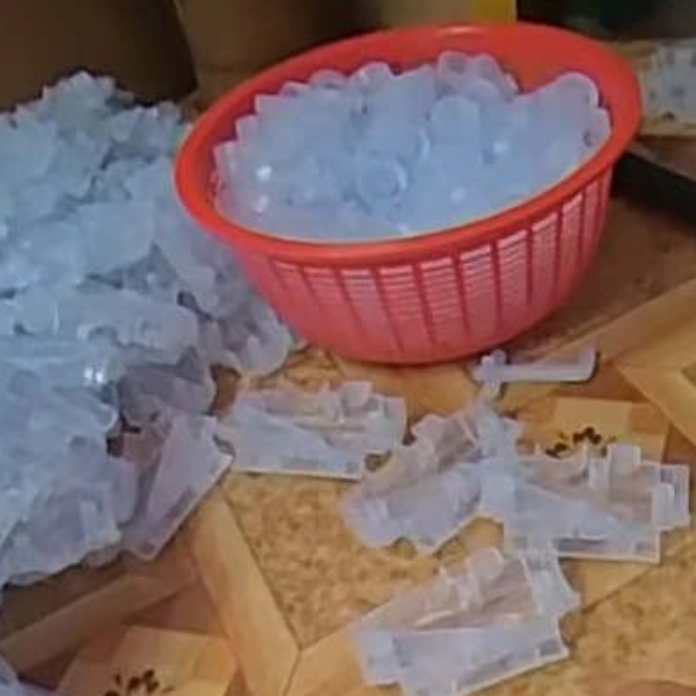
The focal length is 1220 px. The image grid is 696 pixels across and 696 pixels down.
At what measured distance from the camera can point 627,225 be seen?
56.6 cm

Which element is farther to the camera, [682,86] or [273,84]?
[682,86]

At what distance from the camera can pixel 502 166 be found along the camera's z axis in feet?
1.721

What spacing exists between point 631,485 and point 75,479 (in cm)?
19.1

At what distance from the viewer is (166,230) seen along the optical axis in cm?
52.5

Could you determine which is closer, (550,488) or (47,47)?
(550,488)

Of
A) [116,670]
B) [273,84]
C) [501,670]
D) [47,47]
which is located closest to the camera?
[501,670]

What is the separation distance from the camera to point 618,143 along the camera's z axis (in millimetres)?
448

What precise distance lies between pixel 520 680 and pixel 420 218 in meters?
0.211

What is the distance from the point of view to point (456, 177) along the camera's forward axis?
0.528 m

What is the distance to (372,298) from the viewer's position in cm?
46.7

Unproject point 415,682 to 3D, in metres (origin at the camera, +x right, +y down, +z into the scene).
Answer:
(0.021, 0.102, 0.369)

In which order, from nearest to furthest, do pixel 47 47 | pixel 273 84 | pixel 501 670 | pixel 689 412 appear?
pixel 501 670 < pixel 689 412 < pixel 273 84 < pixel 47 47

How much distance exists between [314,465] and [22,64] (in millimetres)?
433

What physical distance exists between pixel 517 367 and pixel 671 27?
371 mm

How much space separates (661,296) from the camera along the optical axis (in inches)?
20.37

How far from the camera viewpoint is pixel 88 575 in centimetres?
44.5

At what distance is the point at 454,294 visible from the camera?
0.468 m

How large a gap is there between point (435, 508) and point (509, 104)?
0.711ft

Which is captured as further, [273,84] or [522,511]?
[273,84]

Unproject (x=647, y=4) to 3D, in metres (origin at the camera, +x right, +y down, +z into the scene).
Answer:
(0.192, -0.221, 0.771)

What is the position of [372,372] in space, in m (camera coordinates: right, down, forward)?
(0.011, 0.011, 0.516)

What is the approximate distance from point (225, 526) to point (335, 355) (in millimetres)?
100
